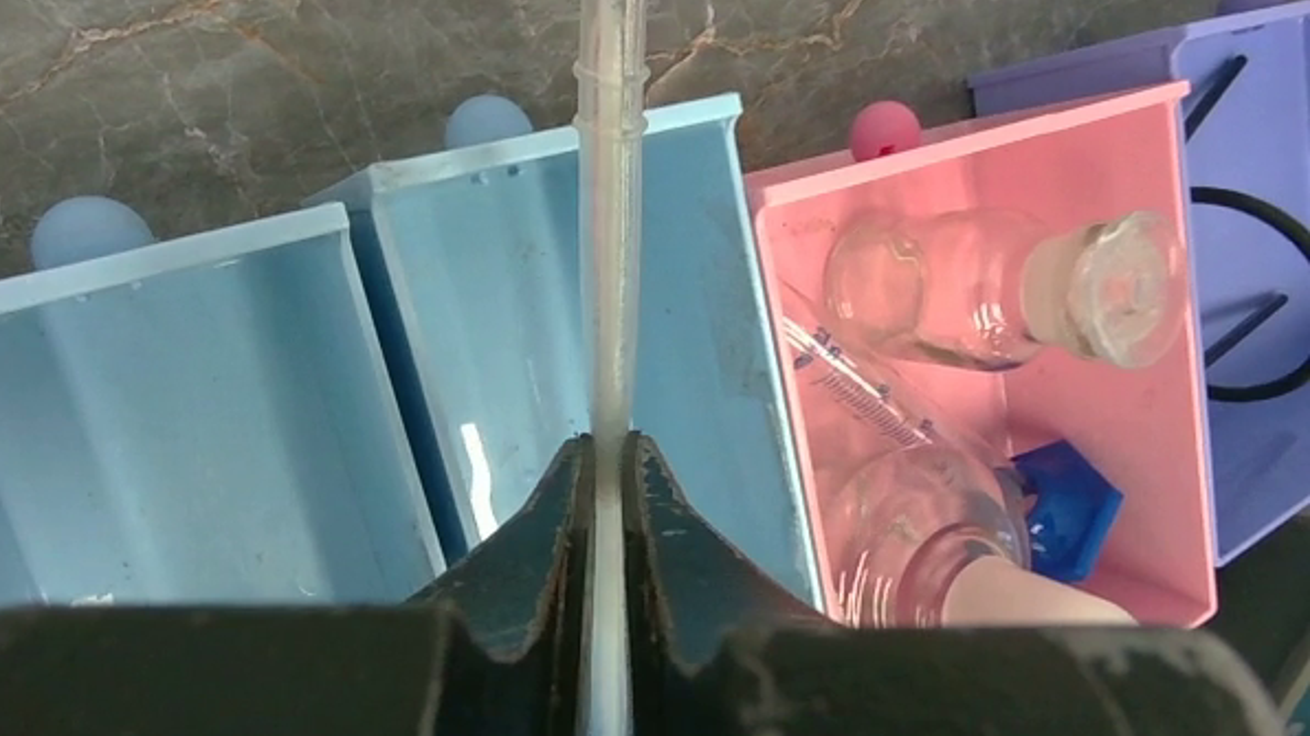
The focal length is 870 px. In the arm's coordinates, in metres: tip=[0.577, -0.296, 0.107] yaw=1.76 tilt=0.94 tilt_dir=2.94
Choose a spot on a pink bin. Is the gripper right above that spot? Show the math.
Pink bin: at (1082, 161)
Where the gripper would land: (465, 412)
Error right in the image ≈ 0.182 m
Error up in the image ≈ 0.072 m
Image right, in the arm's axes = (cos(yaw), sin(yaw)) = (cos(1.76), sin(1.76)) = (-0.188, 0.982)
Image up, in the arm's axes = (-sin(yaw), cos(yaw)) = (-0.982, -0.188)
Move = error right × image right + error up × image up = 0.182 × (-0.188, 0.982) + 0.072 × (-0.982, -0.188) = (-0.105, 0.165) m
New position = tip + move = (0.577, -0.296) + (-0.105, 0.165) = (0.472, -0.131) m
Distance to move = √((-0.105)² + 0.165²) = 0.196 m
Lined up (within 0.02 m)? 0.196 ≥ 0.02, so no
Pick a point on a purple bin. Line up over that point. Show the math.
Purple bin: at (1249, 148)
Where the gripper would land: (465, 412)
Error right in the image ≈ 0.360 m
Error up in the image ≈ 0.099 m
Image right, in the arm's axes = (cos(yaw), sin(yaw)) = (cos(1.76), sin(1.76)) = (-0.188, 0.982)
Image up, in the arm's axes = (-sin(yaw), cos(yaw)) = (-0.982, -0.188)
Move = error right × image right + error up × image up = 0.360 × (-0.188, 0.982) + 0.099 × (-0.982, -0.188) = (-0.165, 0.335) m
New position = tip + move = (0.577, -0.296) + (-0.165, 0.335) = (0.412, 0.039) m
Distance to move = √((-0.165)² + 0.335²) = 0.373 m
Lined up to begin with (within 0.02 m)? 0.373 ≥ 0.02, so no
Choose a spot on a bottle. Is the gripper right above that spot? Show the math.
Bottle: at (970, 291)
Where the gripper would land: (465, 412)
Error right in the image ≈ 0.121 m
Error up in the image ≈ 0.031 m
Image right, in the arm's axes = (cos(yaw), sin(yaw)) = (cos(1.76), sin(1.76)) = (-0.188, 0.982)
Image up, in the arm's axes = (-sin(yaw), cos(yaw)) = (-0.982, -0.188)
Move = error right × image right + error up × image up = 0.121 × (-0.188, 0.982) + 0.031 × (-0.982, -0.188) = (-0.053, 0.113) m
New position = tip + move = (0.577, -0.296) + (-0.053, 0.113) = (0.524, -0.183) m
Distance to move = √((-0.053)² + 0.113²) = 0.125 m
Lined up (within 0.02 m)? 0.125 ≥ 0.02, so no
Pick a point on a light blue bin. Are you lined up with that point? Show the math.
Light blue bin: at (159, 422)
Where the gripper would land: (465, 412)
Error right in the image ≈ -0.070 m
Error up in the image ≈ 0.001 m
Image right, in the arm's axes = (cos(yaw), sin(yaw)) = (cos(1.76), sin(1.76)) = (-0.188, 0.982)
Image up, in the arm's axes = (-sin(yaw), cos(yaw)) = (-0.982, -0.188)
Move = error right × image right + error up × image up = -0.070 × (-0.188, 0.982) + 0.001 × (-0.982, -0.188) = (0.012, -0.069) m
New position = tip + move = (0.577, -0.296) + (0.012, -0.069) = (0.589, -0.365) m
Distance to move = √(0.012² + (-0.069)²) = 0.070 m
Lined up (within 0.02 m)? 0.070 ≥ 0.02, so no
